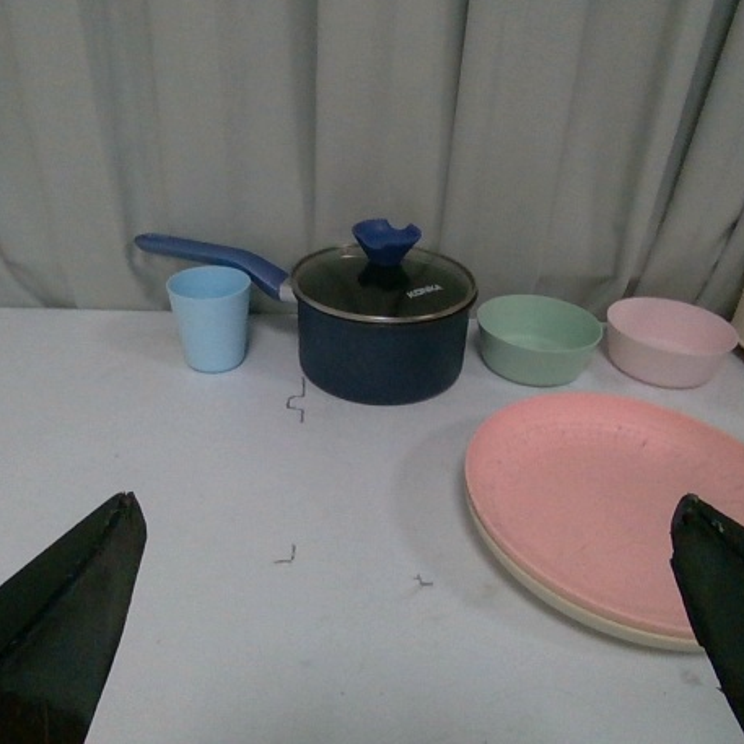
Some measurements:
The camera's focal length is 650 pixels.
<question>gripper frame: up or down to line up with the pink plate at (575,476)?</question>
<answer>down</answer>
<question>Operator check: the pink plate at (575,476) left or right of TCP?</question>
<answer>right</answer>
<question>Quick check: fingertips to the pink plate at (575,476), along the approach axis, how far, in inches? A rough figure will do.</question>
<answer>12</answer>
